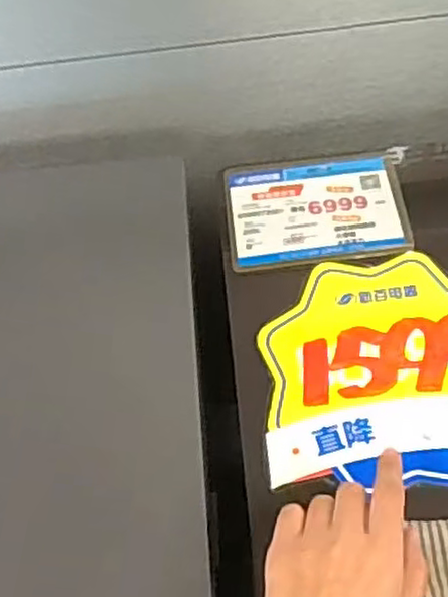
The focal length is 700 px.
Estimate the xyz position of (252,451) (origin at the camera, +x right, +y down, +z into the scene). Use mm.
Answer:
(21, 112, 515)

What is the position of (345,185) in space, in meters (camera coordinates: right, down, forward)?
(0.110, -0.102, 0.632)

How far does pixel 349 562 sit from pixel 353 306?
0.237 metres

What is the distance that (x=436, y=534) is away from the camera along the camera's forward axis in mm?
467

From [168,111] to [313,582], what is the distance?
52.8 centimetres

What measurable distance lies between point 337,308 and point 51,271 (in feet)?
1.554

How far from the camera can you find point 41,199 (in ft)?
2.803

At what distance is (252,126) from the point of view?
0.783 m

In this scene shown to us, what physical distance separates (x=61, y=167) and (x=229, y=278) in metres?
0.332

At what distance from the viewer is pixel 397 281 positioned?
572 millimetres

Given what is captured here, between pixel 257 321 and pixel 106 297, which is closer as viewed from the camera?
pixel 257 321

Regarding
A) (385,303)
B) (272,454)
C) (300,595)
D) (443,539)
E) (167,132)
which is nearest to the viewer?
(300,595)

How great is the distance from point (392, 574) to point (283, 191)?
355 millimetres

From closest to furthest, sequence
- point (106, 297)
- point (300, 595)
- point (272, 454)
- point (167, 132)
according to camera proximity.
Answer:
point (300, 595) → point (272, 454) → point (167, 132) → point (106, 297)

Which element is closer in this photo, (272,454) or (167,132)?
(272,454)

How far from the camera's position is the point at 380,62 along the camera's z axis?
716 millimetres

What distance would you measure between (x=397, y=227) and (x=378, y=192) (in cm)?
4.2

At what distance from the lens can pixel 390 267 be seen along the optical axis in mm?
578

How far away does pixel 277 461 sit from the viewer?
50.8 cm

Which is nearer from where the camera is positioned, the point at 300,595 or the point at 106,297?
the point at 300,595

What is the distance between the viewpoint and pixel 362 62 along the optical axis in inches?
28.13

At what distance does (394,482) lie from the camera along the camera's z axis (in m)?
0.414

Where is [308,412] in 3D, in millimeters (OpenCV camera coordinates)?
(64, 85, 527)
